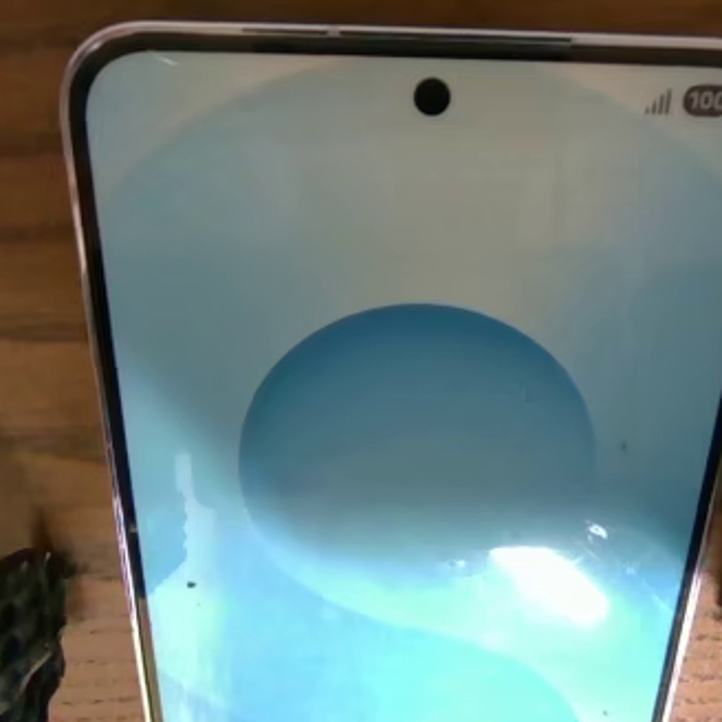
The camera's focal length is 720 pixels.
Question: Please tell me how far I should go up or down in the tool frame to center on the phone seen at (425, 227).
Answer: Up by 5 cm

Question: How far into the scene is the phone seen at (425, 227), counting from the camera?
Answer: About 7 cm

